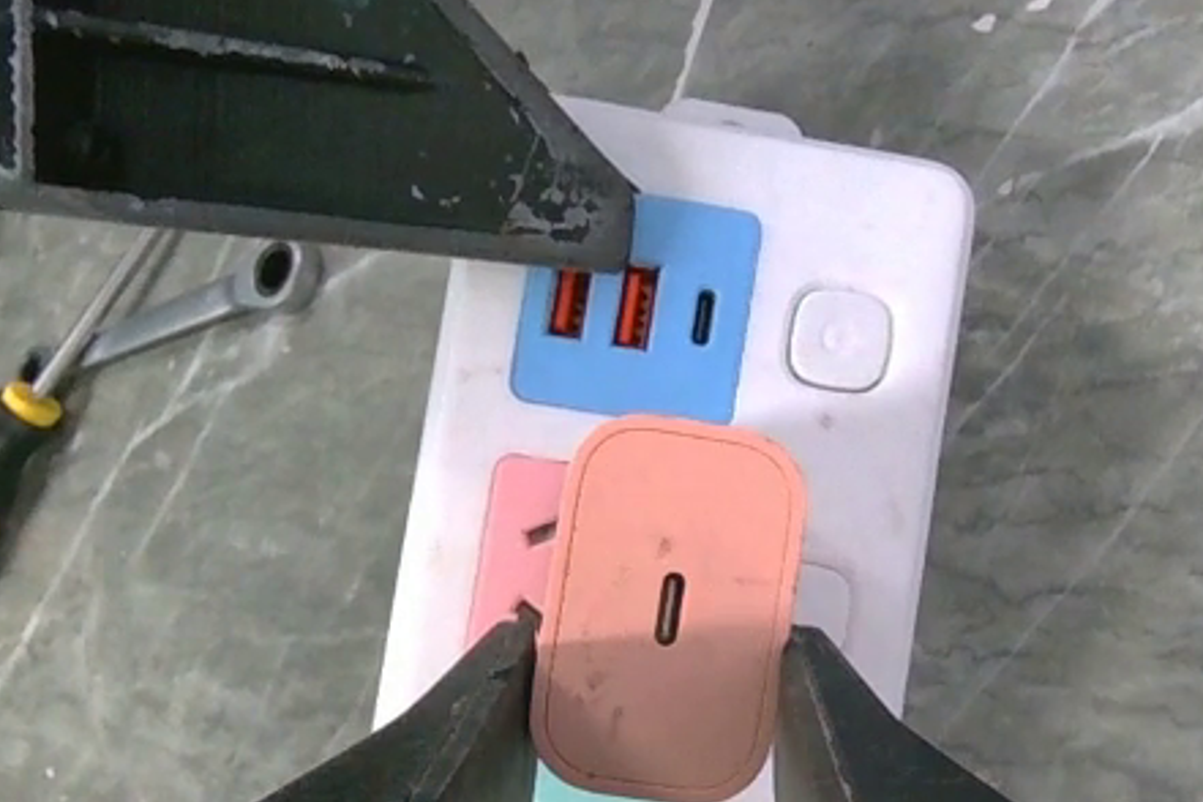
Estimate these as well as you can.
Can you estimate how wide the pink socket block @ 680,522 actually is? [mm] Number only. 27
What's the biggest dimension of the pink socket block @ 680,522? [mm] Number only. 42
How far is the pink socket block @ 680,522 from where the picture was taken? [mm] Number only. 133
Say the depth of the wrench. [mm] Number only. 328
